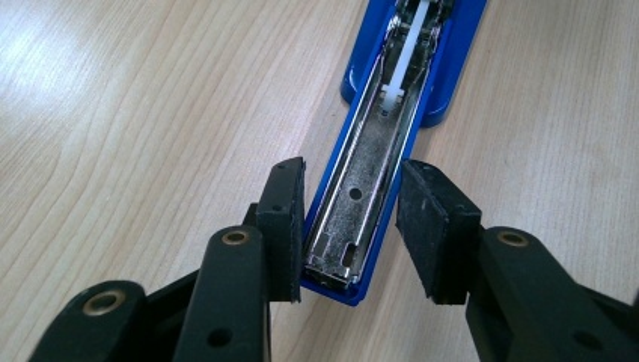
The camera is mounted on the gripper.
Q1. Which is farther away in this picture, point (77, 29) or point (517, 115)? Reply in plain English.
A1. I'd go with point (77, 29).

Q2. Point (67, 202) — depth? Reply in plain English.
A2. The depth is 5.7 inches.

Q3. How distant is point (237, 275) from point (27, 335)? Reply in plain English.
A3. Close to 5.1 inches.

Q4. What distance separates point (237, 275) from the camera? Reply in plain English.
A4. It's 2.4 inches away.

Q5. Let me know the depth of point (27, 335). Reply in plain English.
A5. It's roughly 5.1 inches from the lens.

